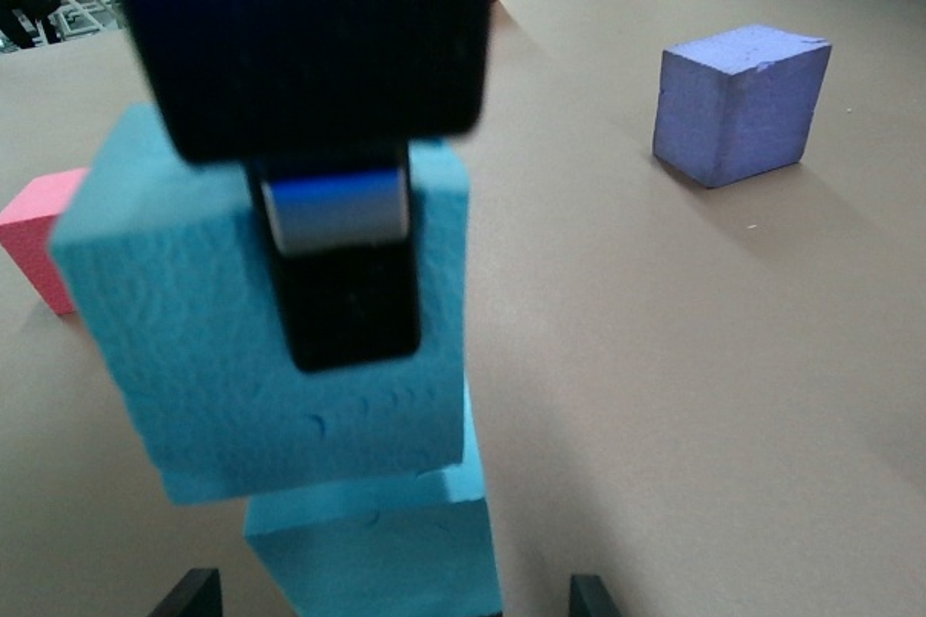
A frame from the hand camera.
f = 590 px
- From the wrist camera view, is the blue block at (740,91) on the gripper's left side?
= No.
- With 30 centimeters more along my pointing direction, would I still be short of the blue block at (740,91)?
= No.
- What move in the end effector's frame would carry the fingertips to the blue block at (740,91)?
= Right 16.4 centimeters / up 18.4 centimeters / forward 15.4 centimeters.
